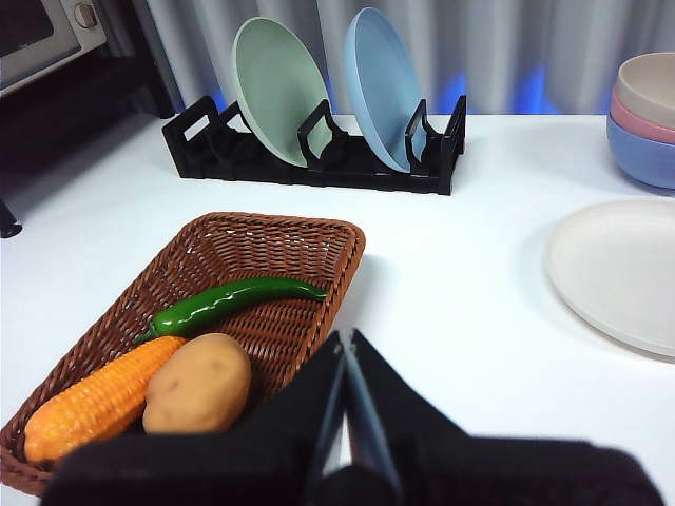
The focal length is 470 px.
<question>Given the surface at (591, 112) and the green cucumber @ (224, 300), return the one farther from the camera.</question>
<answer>the surface at (591, 112)</answer>
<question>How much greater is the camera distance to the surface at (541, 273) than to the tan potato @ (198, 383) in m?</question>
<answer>0.143 m</answer>
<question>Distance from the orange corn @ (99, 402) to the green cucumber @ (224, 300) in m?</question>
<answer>0.134 m</answer>
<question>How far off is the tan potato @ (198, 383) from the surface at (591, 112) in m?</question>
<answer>0.685 m</answer>
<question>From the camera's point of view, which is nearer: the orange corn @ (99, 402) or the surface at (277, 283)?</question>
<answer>the orange corn @ (99, 402)</answer>
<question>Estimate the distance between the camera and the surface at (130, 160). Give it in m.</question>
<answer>0.797 m</answer>
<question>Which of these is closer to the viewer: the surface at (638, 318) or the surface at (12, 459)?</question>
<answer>the surface at (12, 459)</answer>
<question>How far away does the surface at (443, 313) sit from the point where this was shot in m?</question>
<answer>0.448 m</answer>
